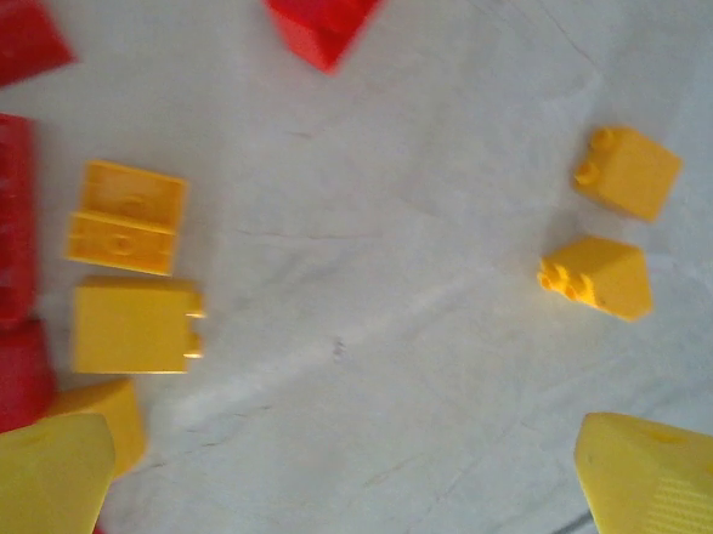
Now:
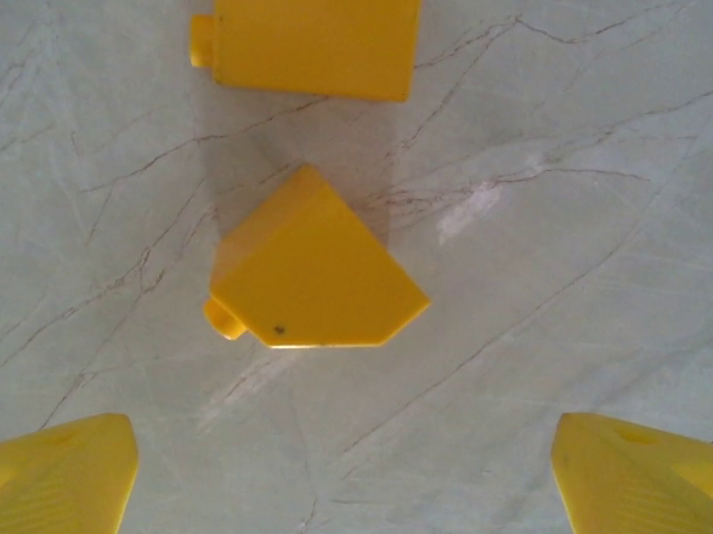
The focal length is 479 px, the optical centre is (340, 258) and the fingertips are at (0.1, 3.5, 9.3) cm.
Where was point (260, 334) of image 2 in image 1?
[596, 302]
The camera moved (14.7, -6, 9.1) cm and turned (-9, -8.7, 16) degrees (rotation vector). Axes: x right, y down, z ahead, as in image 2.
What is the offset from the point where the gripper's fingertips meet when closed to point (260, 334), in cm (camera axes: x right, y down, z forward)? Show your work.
Match in image 1: (596, 302)
Lens distortion: small
Without the rotation = (596, 302) rotated by (9, 8.7, -16) degrees = (693, 137)
Shift in x = 693 - 260 = 433 px
Pixels from centre = 693 - 340 = 353 px
Depth = (focal length * move right - pixels from centre * move ahead) / shift = (479 * 14.7 - 353 * 9.1) / 433 = (7041.3 - 3212.3) / 433 = 3829 / 433 = 8.8 cm
Right of the camera = (x - centre x) * depth / focal length = (260 - 340) * 8.8 / 479 = -1.5 cm
Down from the camera = (y - centre y) * depth / focal length = (334 - 258) * 8.8 / 479 = 1.4 cm
From the fingertips = (right, down, depth) - fingertips = (-1.5, 1.4, 8.8) - (0.1, 3.5, 9.3) = (-1.6, -2.1, -0.5) cm
Between the fingers? no
